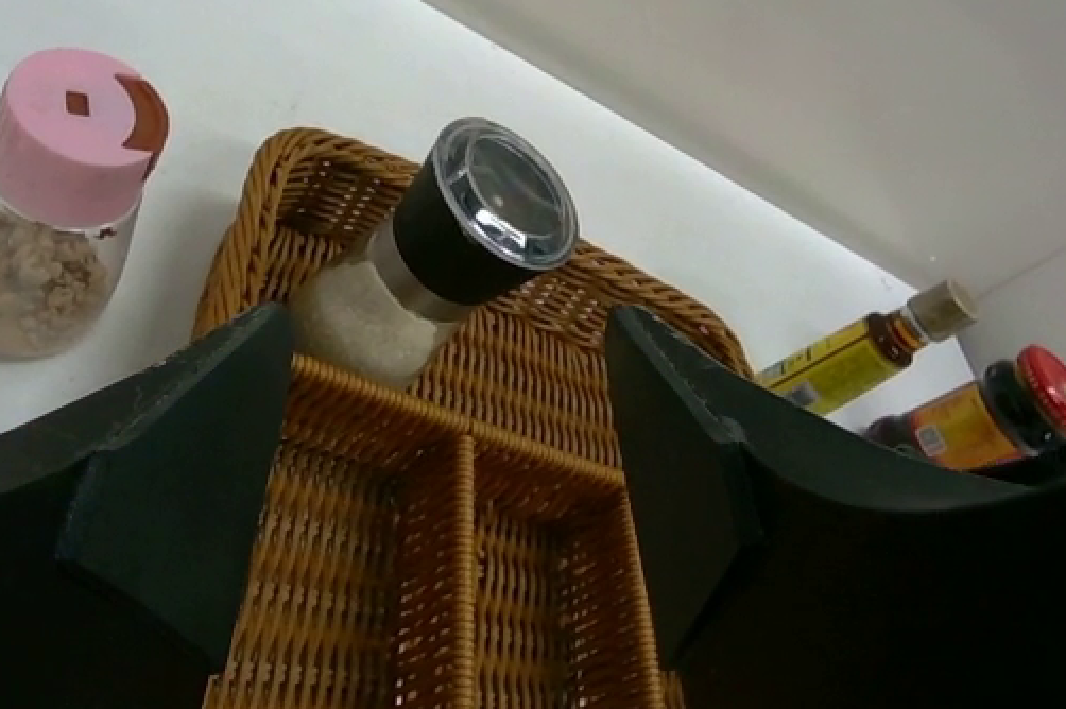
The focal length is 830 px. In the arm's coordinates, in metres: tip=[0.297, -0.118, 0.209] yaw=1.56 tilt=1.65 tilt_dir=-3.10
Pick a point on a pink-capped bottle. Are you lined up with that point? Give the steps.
Pink-capped bottle: at (54, 202)
Spot straight below the gripper: (104, 641)
Gap right in the picture: about -0.070 m
Gap up in the picture: about 0.086 m
Picture right, in the arm's axes = (cos(yaw), sin(yaw)) = (cos(1.56), sin(1.56)) = (0.011, 1.000)
Picture up, in the arm's axes = (-sin(yaw), cos(yaw)) = (-1.000, 0.011)
Move = gap right * picture right + gap up * picture up = -0.070 * (0.011, 1.000) + 0.086 * (-1.000, 0.011) = (-0.087, -0.069) m
Target = tip + move = (0.297, -0.118) + (-0.087, -0.069) = (0.210, -0.187) m
Length of the move = sqrt((-0.087)^2 + (-0.069)^2) = 0.111 m
Lined up (within 0.02 m)? 0.111 >= 0.02, so no
